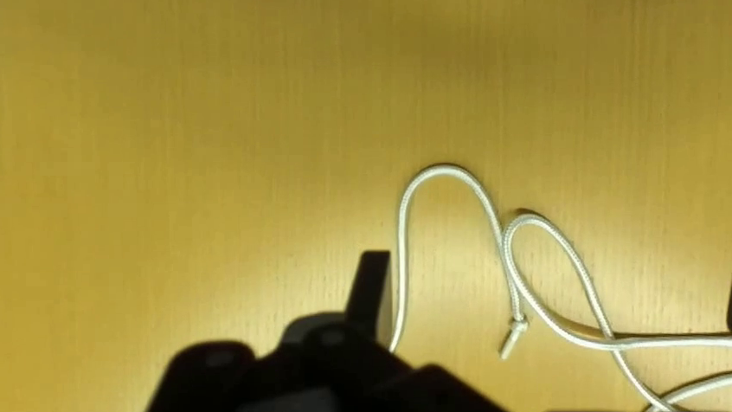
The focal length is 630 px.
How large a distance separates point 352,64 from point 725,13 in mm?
242

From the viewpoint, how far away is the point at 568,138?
1.304 feet

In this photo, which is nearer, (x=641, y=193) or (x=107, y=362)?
(x=641, y=193)

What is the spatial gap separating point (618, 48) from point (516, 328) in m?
0.20

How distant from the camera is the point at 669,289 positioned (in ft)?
1.30

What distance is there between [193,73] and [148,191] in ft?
0.28

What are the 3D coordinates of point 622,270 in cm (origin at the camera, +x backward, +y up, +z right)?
(-40.1, -4.3, 16.8)

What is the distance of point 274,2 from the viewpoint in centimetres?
42.6

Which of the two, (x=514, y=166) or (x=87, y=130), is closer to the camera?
(x=514, y=166)

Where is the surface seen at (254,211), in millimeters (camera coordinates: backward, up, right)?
(-437, -3, -73)

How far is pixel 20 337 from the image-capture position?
1.585 ft

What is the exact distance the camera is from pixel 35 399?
48.6cm

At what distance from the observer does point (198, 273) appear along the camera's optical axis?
17.73 inches

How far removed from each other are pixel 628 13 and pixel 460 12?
0.354 ft

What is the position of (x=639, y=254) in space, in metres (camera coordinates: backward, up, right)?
(-0.398, -0.032, 0.179)

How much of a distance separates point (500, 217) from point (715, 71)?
0.17 m

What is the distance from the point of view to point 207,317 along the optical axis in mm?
452

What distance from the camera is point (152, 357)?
0.47 metres

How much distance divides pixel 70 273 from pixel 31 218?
0.151 ft

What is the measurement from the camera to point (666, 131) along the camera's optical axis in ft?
1.27

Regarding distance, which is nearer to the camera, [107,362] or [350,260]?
[350,260]
